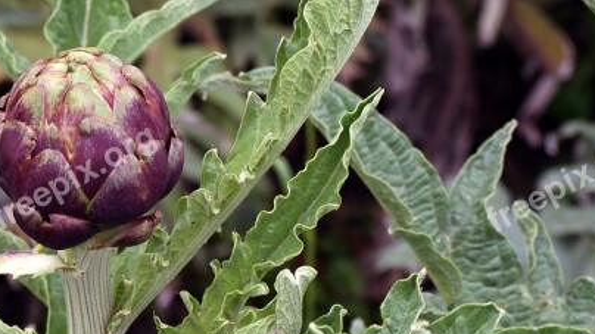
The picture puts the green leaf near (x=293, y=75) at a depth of 37in.
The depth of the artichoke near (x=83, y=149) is 37in.
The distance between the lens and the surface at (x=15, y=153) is 38in.
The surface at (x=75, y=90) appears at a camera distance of 37in.
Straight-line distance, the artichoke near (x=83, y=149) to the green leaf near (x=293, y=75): 4in.
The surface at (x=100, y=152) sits 37in from the camera.
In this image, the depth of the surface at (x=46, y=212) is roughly 38in.
